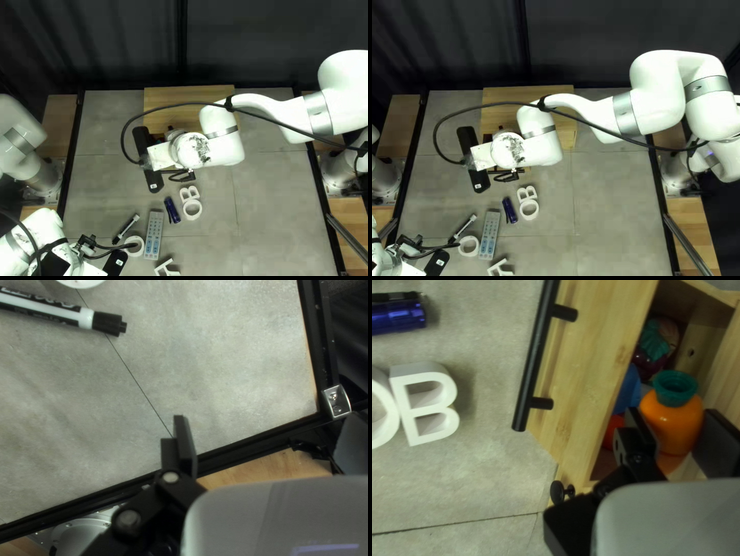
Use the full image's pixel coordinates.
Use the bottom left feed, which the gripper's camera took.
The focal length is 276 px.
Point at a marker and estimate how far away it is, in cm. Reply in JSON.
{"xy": [45, 308], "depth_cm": 20.8}
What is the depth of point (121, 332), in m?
0.22
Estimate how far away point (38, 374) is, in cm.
25.5
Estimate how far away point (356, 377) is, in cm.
32.6
